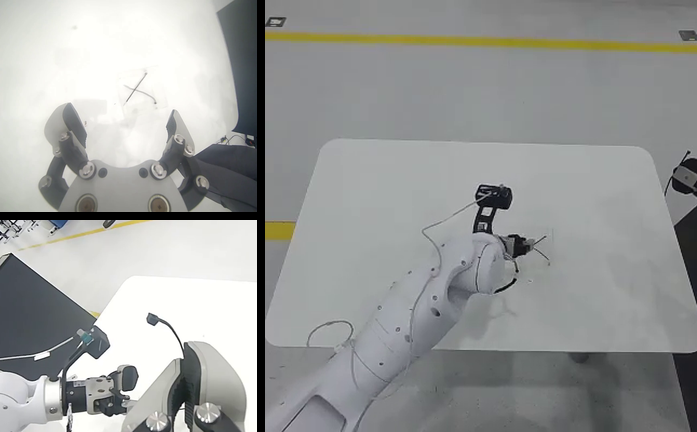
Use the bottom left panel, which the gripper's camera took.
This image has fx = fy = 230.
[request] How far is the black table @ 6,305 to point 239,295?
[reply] 5.8 ft
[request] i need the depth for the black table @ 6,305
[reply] 6.2 ft
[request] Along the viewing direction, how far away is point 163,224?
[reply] 10.0 ft
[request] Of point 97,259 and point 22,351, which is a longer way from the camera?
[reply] point 97,259
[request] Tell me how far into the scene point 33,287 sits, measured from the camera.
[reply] 6.5 ft
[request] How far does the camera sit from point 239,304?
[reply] 1.8 ft
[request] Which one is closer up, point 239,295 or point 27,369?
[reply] point 239,295
